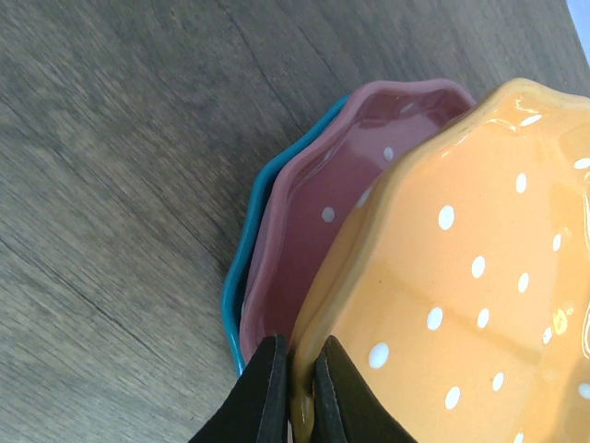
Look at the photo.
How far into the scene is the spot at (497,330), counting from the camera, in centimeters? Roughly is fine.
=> Around 14 cm.
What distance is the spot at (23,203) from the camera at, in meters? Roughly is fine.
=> It's 0.12 m away.
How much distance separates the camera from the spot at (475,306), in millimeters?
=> About 133 mm from the camera.
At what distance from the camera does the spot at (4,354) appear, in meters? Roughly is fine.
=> The camera is 0.12 m from the spot at (4,354).
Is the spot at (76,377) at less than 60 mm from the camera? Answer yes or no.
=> No.
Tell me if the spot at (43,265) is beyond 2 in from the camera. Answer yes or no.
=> Yes.
